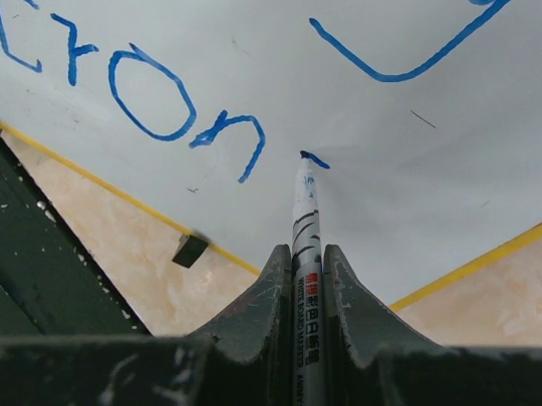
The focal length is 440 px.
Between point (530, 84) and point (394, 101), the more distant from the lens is point (394, 101).
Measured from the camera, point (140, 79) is 0.197 metres away.
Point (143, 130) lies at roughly 0.224 metres from the camera.
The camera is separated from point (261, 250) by 0.265 metres.
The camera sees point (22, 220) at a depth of 0.329 metres.
